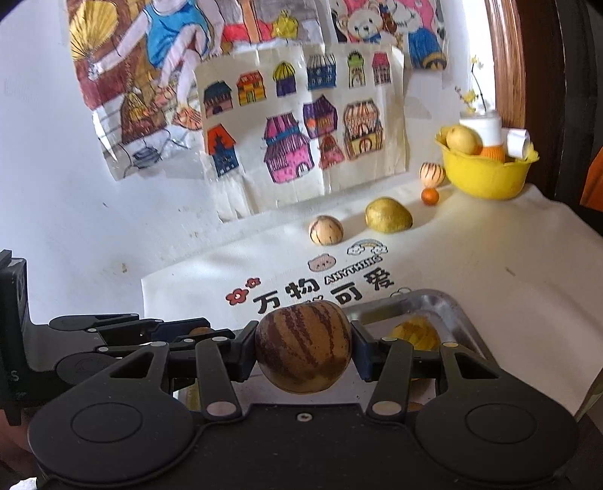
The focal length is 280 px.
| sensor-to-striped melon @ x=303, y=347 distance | 11 cm. |
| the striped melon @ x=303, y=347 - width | 4 cm. |
